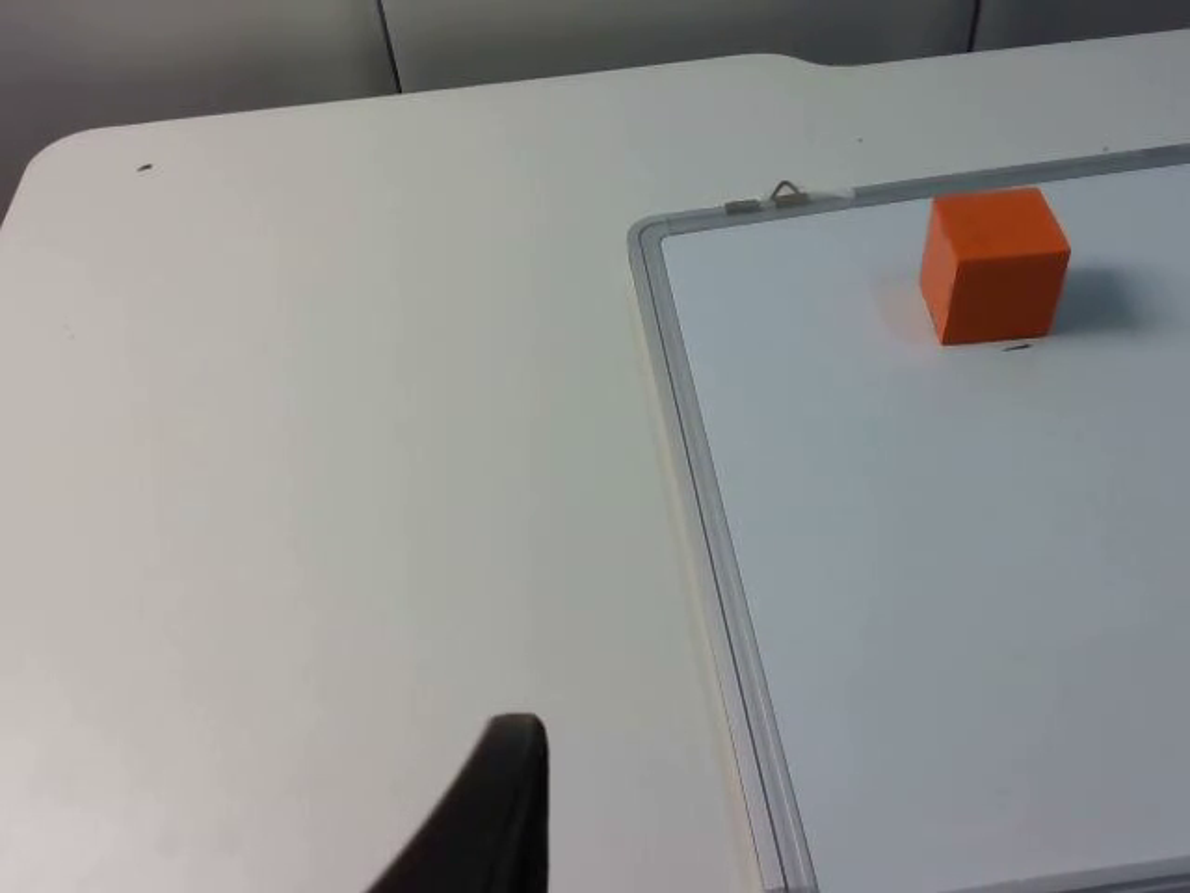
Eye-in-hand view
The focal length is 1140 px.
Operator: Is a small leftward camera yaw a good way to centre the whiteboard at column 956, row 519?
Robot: no
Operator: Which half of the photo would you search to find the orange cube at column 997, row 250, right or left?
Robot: right
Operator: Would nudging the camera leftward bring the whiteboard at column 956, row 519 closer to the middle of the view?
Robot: no
